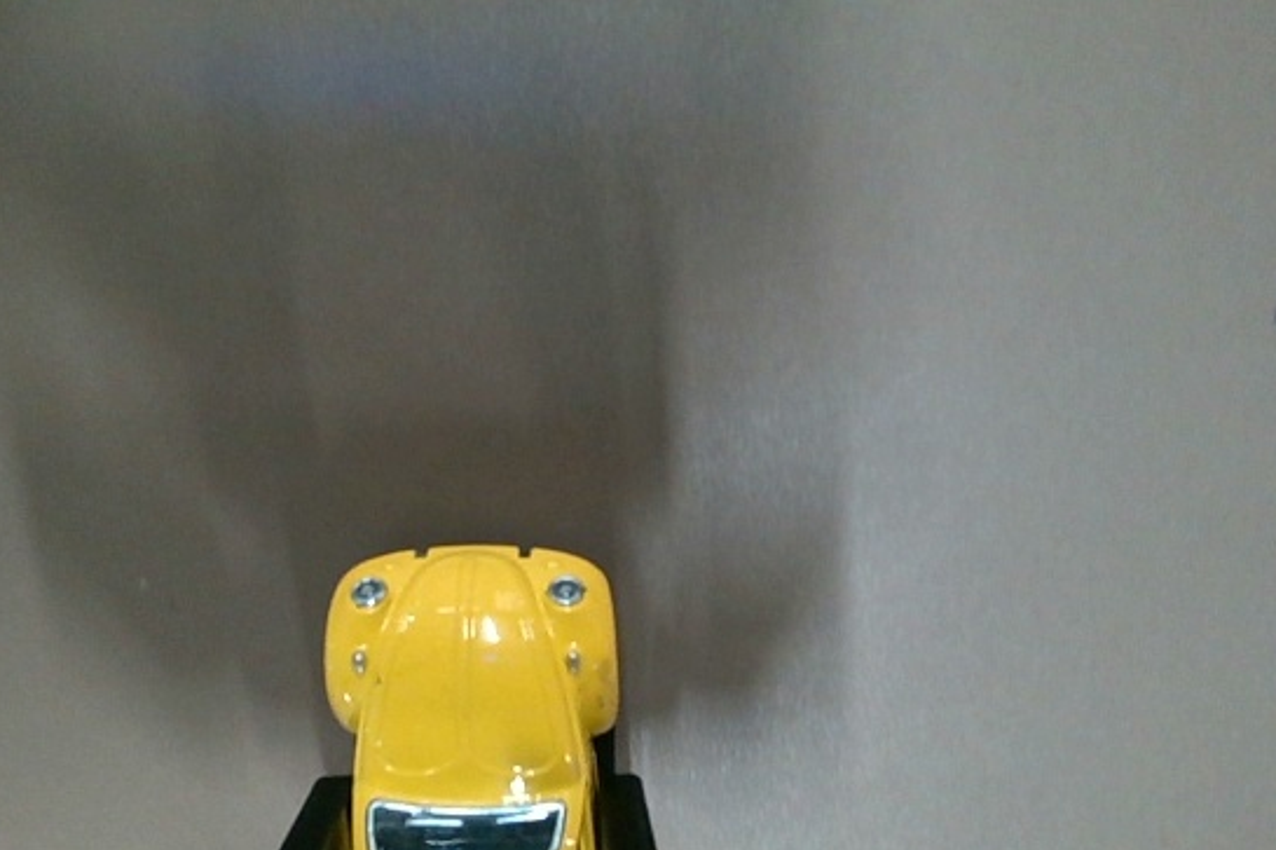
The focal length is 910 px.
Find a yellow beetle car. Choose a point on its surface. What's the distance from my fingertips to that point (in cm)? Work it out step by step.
Where the fingertips would meet: pixel (479, 818), depth ~ 16.4 cm
Yellow beetle car: pixel (469, 654), depth ~ 12.8 cm
Forward = object depth - fingertip depth = 12.8 - 16.4 = -3.6 cm
Right of the fingertips ~ 0.1 cm
Down from the fingertips ~ -3.6 cm
Total distance = sqrt(forward**2 + right**2 + down**2) = sqrt((-3.6)**2 + 0.1**2 + (-3.6)**2) = 5.1 cm
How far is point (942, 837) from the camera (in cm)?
15.8
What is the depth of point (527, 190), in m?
0.140
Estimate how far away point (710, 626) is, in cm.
15.2
